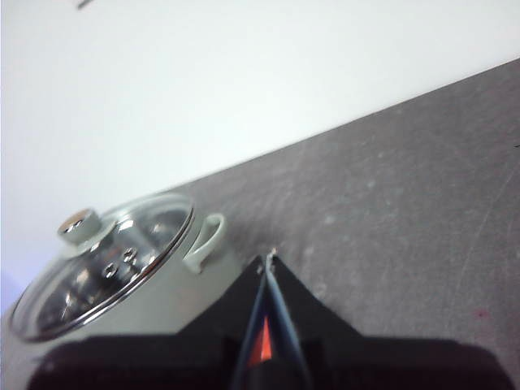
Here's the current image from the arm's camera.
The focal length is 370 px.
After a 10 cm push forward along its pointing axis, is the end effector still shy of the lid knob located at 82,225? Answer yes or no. yes
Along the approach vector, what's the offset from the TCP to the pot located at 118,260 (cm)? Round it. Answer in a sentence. Measured along the approach axis, the fingertips are short of the pot located at 118,260 by 27 cm.
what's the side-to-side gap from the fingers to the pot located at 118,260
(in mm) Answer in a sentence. The left/right gap between the gripper fingers and the pot located at 118,260 measures 180 mm left.
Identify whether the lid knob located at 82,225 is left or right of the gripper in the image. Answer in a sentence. Horizontally, the lid knob located at 82,225 is offset from the gripper to the left.
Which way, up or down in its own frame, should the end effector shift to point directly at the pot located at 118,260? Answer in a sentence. To aim directly at the pot located at 118,260, the end effector must shift, in its own frame, down.
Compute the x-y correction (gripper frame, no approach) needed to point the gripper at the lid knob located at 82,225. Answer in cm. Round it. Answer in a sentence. To line the gripper up with the lid knob located at 82,225 in its own frame, it should move 20 cm left and 11 cm down.
